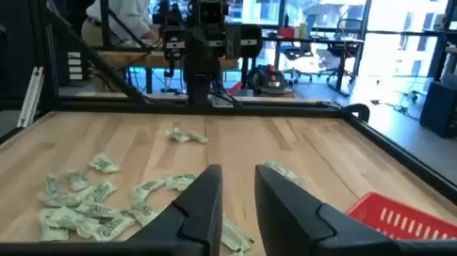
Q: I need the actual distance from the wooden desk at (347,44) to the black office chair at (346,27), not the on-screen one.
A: 9.5 inches
